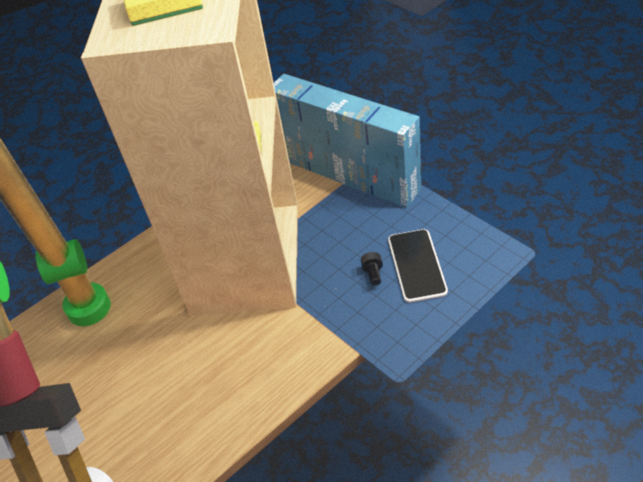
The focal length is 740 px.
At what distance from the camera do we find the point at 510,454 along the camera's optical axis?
1738 millimetres

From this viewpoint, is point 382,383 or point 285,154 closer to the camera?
point 285,154

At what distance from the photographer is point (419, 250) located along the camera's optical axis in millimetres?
1350

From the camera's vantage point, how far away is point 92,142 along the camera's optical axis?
2.718m

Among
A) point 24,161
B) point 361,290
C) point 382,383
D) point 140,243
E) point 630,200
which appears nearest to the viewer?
point 361,290

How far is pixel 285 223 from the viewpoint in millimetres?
1434

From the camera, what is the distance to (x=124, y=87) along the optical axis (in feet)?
3.136

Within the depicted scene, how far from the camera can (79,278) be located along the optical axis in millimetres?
1277

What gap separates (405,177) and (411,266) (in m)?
0.169

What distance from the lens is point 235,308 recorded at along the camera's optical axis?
130.8cm

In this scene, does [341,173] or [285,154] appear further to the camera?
[341,173]

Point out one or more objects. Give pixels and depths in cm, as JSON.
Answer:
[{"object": "bolt", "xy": [372, 267], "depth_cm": 131.2}, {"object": "box", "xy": [350, 140], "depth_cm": 139.3}, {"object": "phone", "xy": [417, 266], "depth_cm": 132.6}]

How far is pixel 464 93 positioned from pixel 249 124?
1796mm

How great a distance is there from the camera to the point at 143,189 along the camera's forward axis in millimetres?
1091

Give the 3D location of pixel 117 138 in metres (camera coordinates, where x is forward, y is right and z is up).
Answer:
(1.019, -0.280, 0.141)

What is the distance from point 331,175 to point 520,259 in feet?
1.367

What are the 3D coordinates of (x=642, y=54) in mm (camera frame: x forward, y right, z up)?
(2682, 1161, 676)

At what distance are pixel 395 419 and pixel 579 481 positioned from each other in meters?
0.442
